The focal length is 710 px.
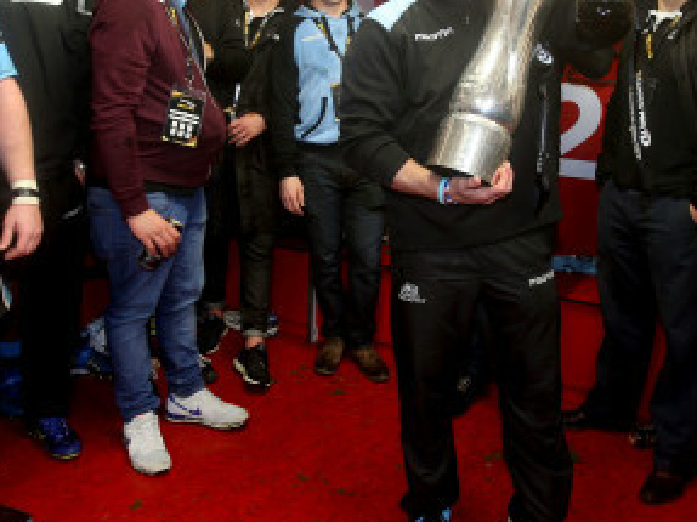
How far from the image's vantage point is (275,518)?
2337 millimetres

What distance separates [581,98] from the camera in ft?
12.8

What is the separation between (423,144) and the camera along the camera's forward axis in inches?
70.9

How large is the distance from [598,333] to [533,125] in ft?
5.05

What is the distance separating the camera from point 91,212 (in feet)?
8.47

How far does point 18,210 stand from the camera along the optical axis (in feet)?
6.53

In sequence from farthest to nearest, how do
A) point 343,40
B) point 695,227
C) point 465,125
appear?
1. point 343,40
2. point 695,227
3. point 465,125

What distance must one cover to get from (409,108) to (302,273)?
6.91 ft

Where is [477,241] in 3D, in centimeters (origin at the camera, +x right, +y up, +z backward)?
(33, 5, -178)

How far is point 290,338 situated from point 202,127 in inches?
64.8

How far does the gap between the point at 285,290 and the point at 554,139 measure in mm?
2352

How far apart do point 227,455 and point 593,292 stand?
176 centimetres

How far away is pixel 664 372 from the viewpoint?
240 centimetres

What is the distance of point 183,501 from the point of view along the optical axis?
8.00ft

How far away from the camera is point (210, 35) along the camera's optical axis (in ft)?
12.1

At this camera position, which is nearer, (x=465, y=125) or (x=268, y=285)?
(x=465, y=125)

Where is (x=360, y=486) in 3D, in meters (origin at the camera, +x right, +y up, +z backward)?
(0.05, -0.78, -2.51)

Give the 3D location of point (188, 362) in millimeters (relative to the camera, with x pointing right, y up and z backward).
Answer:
(-617, -395, -2900)

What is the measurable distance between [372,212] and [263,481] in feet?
4.28

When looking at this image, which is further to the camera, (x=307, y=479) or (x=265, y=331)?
(x=265, y=331)

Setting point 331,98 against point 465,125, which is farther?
point 331,98

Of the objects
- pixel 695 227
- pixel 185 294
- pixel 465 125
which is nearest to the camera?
pixel 465 125

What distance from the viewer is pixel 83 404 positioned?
10.4ft
